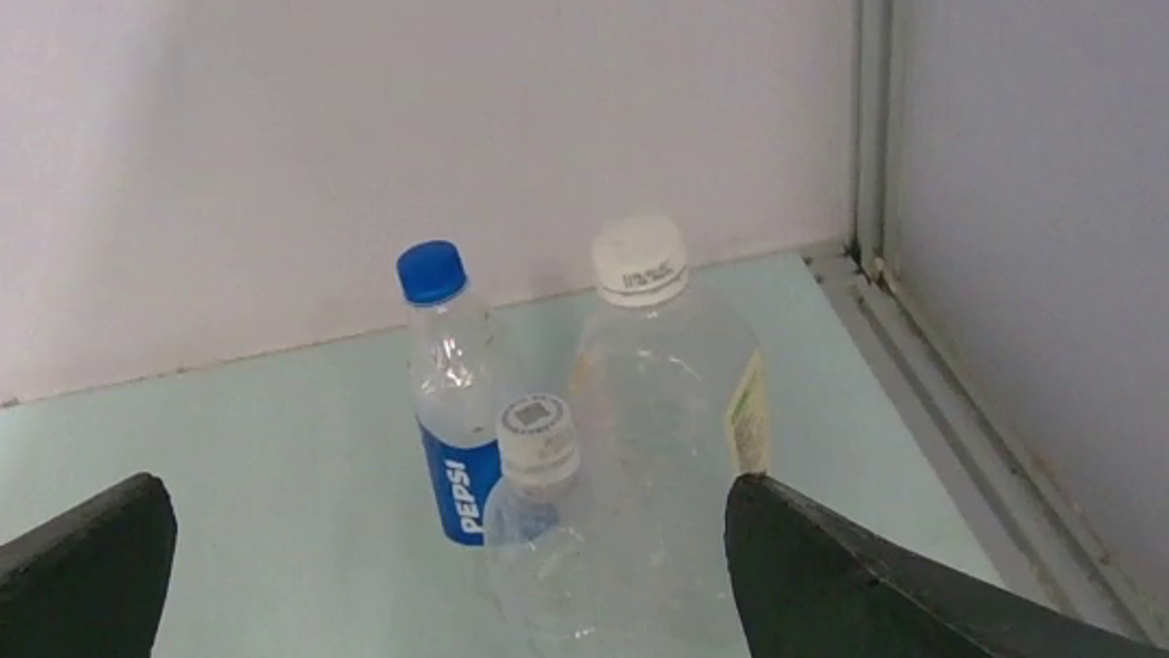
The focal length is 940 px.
Which way the white cap near (641, 258) moves to reach the blue-capped bottle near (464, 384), left or right in the image: left.
Considering only the image's vertical axis, the way the white cap near (641, 258) lies from the blue-capped bottle is up.
